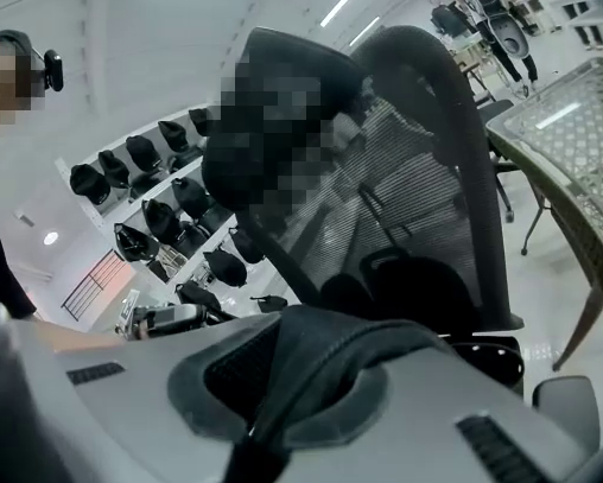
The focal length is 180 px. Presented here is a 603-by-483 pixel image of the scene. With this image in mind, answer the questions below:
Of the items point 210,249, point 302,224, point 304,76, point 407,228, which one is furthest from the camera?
point 210,249

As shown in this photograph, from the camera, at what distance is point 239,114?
0.234m

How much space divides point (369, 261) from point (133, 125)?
2625mm

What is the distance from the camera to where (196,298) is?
71.2cm

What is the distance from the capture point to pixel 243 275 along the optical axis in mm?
941

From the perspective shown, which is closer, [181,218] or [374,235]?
[374,235]

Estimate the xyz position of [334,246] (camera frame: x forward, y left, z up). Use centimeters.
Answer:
(34.4, -6.3, -0.9)

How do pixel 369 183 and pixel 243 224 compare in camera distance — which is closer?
pixel 369 183

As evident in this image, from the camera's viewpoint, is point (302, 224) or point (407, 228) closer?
point (407, 228)

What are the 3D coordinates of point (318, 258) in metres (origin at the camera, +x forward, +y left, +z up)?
(0.380, -0.037, -0.035)

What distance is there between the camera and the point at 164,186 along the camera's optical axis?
803 millimetres

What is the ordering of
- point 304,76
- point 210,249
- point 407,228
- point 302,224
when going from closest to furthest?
point 304,76 < point 407,228 < point 302,224 < point 210,249

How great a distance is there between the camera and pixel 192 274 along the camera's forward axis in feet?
2.637

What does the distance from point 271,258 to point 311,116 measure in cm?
35.0

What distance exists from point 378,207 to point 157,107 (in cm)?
269.7

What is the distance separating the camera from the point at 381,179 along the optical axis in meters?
0.231

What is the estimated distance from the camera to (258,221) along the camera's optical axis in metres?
0.419

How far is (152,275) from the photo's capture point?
2.243 ft

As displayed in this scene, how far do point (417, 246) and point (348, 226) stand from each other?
0.115 meters

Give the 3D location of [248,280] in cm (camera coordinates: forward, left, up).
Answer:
(99.3, 29.9, -22.8)

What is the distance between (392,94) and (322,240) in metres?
0.266

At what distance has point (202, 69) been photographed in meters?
1.661

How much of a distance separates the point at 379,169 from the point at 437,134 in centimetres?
8.5
